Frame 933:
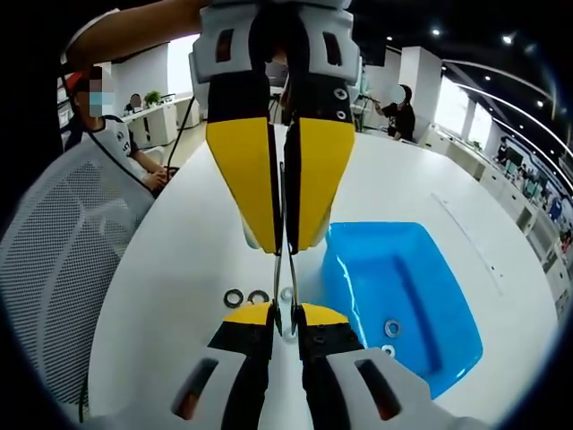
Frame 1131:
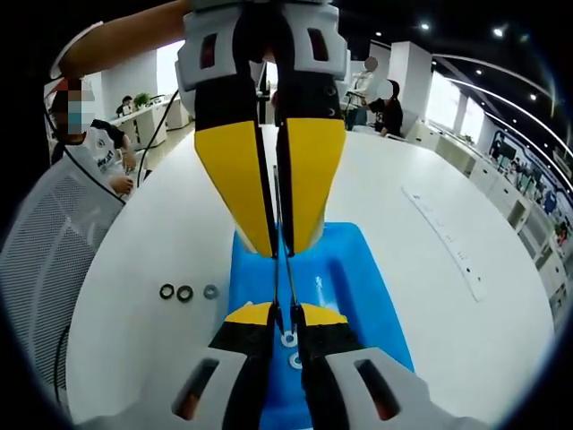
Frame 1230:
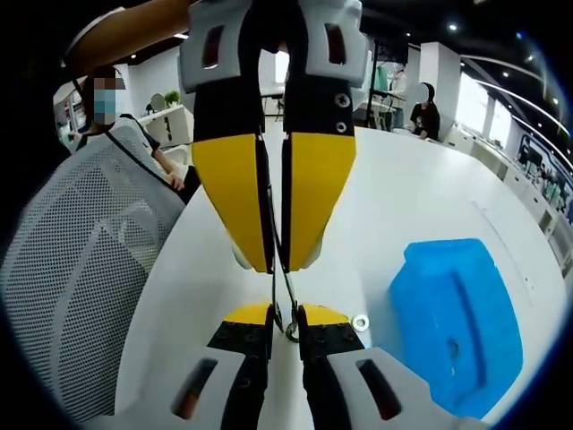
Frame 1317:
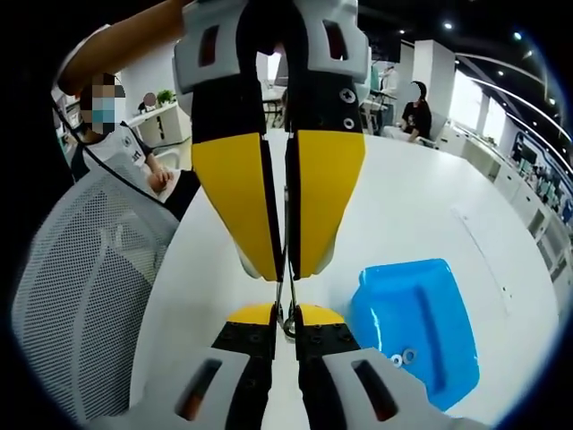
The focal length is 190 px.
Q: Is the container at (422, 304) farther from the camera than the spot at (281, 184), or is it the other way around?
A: the spot at (281, 184)
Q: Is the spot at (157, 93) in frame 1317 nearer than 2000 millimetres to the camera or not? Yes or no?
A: no
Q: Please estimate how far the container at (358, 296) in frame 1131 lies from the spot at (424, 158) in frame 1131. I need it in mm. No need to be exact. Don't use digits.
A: seven hundred forty-four millimetres
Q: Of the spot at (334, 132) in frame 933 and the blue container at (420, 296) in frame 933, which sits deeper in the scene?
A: the blue container at (420, 296) in frame 933
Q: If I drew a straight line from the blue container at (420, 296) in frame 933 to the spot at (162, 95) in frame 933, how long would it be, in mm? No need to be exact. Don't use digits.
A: five thousand one hundred eleven millimetres
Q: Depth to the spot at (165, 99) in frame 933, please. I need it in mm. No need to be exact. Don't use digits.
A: two thousand seven hundred ninety-four millimetres
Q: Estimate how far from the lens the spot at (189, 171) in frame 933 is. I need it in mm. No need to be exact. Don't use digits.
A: three hundred thirty-nine millimetres
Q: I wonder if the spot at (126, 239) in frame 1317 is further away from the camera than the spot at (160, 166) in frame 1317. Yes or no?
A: no
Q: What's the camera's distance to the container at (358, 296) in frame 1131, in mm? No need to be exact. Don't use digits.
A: one hundred sixty-one millimetres
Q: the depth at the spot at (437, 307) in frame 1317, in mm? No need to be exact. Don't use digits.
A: one hundred fifty-six millimetres
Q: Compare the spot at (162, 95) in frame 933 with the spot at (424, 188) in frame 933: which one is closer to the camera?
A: the spot at (424, 188) in frame 933
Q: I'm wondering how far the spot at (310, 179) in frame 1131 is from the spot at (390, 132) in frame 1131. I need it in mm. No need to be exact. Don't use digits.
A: two thousand two hundred forty-five millimetres
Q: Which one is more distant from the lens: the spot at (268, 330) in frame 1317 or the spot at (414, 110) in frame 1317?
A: the spot at (414, 110) in frame 1317
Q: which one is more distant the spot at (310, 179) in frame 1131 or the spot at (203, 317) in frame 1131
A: the spot at (203, 317) in frame 1131
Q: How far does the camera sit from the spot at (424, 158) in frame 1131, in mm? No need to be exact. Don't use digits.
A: six hundred seven millimetres
